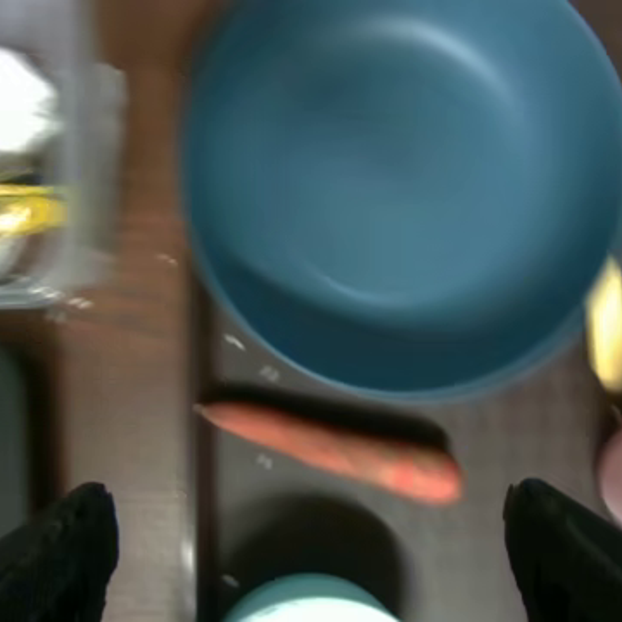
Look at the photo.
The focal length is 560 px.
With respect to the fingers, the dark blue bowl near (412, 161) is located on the right.
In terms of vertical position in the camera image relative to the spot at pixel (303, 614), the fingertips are further up.
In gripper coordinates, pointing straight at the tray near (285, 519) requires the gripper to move down.
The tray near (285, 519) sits 20.3 centimeters from the gripper's fingertips.
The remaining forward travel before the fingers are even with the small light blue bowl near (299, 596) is 9.5 centimeters.
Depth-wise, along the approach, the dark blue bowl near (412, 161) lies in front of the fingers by 22.2 centimeters.
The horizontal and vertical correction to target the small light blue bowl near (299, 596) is 0.2 centimeters left and 14.9 centimeters down.
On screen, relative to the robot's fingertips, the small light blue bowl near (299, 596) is lower.
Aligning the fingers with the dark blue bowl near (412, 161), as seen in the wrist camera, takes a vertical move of 1.5 centimeters up.
